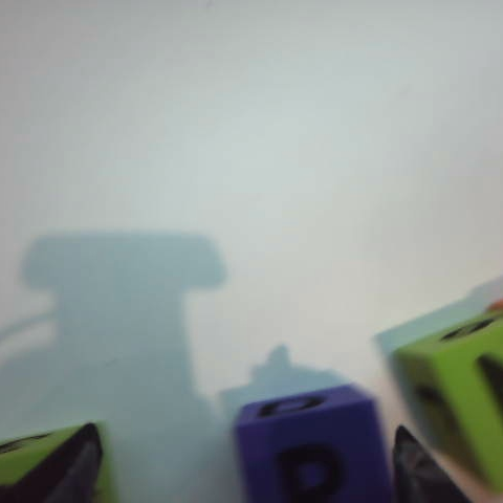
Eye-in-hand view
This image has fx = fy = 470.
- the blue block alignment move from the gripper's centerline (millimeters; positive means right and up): (+15, -53)
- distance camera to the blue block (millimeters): 158
